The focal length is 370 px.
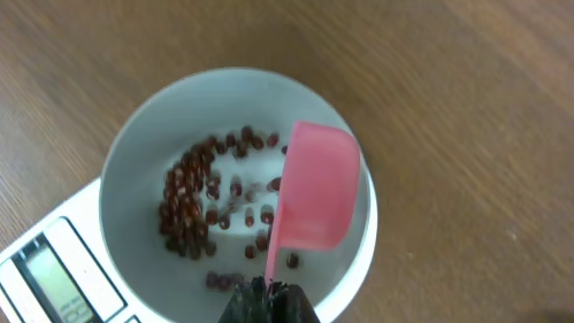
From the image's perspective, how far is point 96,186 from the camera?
0.223 m

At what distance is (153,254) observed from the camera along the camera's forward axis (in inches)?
6.98

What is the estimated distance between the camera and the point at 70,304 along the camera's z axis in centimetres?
20.9

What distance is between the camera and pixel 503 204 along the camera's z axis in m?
0.262

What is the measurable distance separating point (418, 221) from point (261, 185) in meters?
0.115

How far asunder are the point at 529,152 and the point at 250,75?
21.7 cm

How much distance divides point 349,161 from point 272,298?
2.06 inches

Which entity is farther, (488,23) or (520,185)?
(488,23)

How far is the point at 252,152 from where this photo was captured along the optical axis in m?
0.215

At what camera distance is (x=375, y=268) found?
244mm

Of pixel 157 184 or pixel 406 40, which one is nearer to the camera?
pixel 157 184

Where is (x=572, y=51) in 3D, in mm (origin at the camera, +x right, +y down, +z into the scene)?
(224, -87, 298)

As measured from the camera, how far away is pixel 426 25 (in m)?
0.296

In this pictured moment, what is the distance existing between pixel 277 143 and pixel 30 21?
0.220m

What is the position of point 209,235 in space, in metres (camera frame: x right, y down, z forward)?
(-0.042, 0.040, 0.201)

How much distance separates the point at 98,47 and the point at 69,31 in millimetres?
27

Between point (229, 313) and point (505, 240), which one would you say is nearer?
point (229, 313)

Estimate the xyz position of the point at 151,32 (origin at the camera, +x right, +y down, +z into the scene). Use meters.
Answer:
(-0.103, -0.097, 0.279)

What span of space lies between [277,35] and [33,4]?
188mm

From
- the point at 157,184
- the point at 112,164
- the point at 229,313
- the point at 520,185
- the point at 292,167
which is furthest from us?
the point at 520,185

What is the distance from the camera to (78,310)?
208 mm

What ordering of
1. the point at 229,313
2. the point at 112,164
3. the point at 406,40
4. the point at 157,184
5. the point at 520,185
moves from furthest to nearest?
1. the point at 406,40
2. the point at 520,185
3. the point at 157,184
4. the point at 112,164
5. the point at 229,313

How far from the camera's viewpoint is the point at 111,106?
0.262 m
